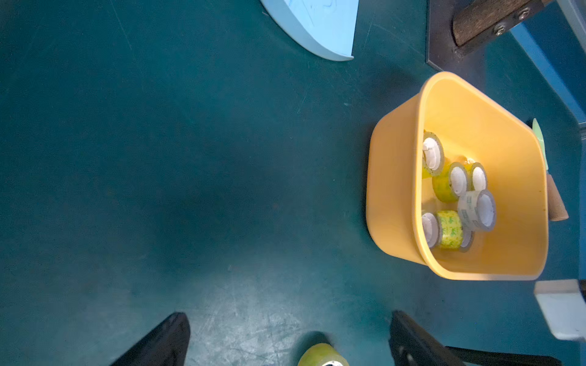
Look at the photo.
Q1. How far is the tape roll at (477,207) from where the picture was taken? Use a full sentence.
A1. Measured from the camera, the tape roll at (477,207) is 0.223 m away.

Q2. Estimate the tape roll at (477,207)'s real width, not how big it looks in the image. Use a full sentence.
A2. The width across the tape roll at (477,207) works out to 0.044 m.

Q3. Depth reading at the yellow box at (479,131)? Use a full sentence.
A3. In this image, the depth of the yellow box at (479,131) is roughly 0.240 m.

